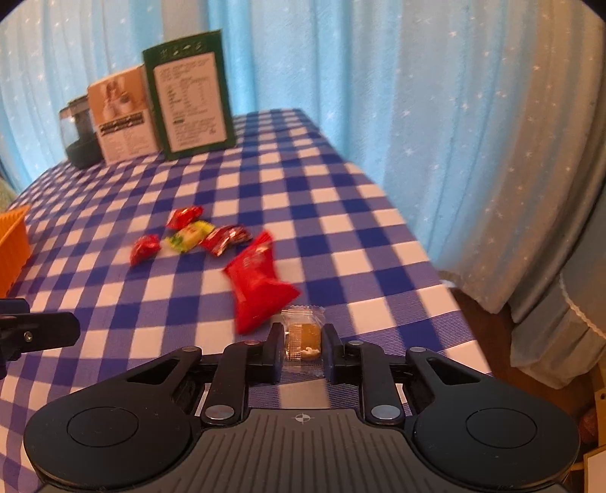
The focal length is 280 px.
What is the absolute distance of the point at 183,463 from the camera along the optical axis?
0.039 meters

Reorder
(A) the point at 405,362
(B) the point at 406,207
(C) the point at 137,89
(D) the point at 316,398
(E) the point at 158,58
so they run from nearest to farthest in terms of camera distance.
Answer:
(A) the point at 405,362 < (D) the point at 316,398 < (E) the point at 158,58 < (C) the point at 137,89 < (B) the point at 406,207

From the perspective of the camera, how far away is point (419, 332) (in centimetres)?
18.0

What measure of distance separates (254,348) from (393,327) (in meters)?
0.122

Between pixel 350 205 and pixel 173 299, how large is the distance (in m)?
0.198

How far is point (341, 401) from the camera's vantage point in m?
0.151

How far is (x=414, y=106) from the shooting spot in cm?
60.5

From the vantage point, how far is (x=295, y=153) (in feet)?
1.271

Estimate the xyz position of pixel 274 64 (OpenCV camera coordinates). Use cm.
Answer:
(-6.9, -47.5, 55.9)

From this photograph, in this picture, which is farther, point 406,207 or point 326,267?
point 406,207

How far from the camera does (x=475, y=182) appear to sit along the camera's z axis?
0.765 meters

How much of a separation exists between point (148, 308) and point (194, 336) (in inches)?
2.14

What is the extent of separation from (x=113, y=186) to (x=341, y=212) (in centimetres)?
36.7

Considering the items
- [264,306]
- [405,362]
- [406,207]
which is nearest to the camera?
[405,362]

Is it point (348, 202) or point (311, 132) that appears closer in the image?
point (348, 202)

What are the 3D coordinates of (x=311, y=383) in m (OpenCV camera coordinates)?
(0.005, 0.073, 0.160)

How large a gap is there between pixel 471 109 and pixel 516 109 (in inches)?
7.27

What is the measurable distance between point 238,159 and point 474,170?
2.377 feet

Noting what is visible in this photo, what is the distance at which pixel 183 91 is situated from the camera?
34.6 centimetres

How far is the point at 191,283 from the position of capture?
0.738ft

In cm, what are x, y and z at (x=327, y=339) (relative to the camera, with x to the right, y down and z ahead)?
(1.0, 3.2, 11.5)

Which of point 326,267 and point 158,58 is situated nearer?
point 326,267

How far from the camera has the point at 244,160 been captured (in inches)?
15.16
